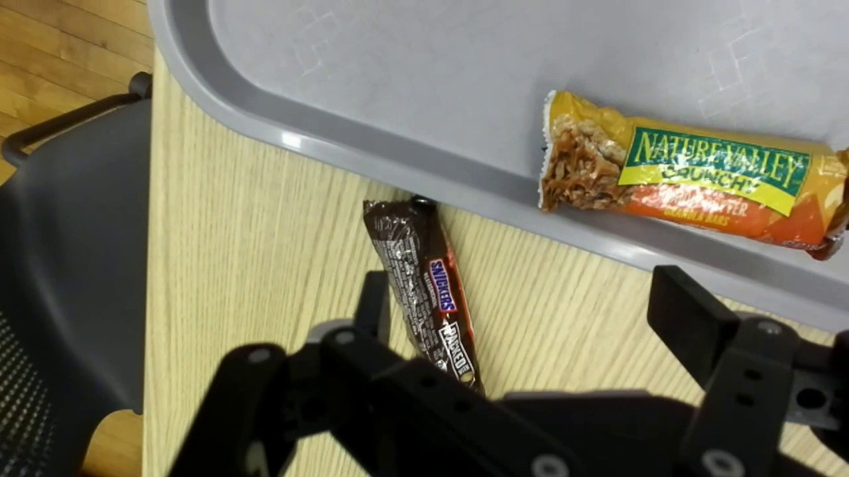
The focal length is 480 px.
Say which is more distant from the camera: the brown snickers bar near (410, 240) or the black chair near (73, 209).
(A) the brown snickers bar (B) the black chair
(B) the black chair
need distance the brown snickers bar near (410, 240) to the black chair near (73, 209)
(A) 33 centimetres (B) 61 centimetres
(B) 61 centimetres
